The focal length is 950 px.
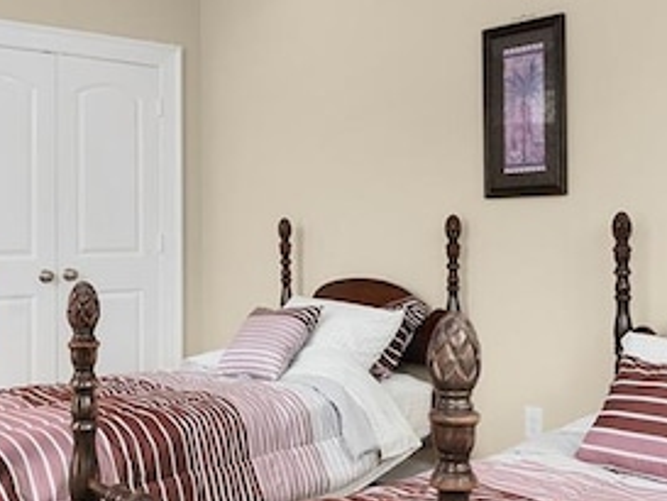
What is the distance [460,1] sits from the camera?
4.06m

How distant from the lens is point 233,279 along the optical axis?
5309 millimetres

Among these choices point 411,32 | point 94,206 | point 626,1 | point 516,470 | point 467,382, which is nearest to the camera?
point 467,382

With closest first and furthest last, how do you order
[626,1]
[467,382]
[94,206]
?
[467,382] < [626,1] < [94,206]

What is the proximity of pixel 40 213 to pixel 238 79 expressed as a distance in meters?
1.30

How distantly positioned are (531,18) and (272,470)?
2.03 m

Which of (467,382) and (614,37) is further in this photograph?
(614,37)

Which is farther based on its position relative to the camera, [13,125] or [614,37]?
[13,125]

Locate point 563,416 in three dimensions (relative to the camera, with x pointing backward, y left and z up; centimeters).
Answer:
(-373, -90, -65)

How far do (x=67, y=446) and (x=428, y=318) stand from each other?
70.6 inches

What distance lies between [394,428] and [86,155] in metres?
2.41

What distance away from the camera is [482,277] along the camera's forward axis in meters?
4.00

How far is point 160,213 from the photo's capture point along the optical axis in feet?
17.7

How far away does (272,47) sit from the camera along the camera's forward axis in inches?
198

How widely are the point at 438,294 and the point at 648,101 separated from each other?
4.13 feet

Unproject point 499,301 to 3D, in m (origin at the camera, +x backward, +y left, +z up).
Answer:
(-3.93, -0.69, -0.21)

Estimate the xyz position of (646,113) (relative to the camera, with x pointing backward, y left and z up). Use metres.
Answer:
(-3.43, -1.13, 0.49)

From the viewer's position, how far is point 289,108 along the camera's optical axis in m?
4.93

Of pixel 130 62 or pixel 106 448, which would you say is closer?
pixel 106 448

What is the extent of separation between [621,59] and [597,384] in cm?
122

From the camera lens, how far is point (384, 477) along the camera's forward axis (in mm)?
4224

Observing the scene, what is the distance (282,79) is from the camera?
498 cm

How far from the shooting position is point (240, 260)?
526 cm
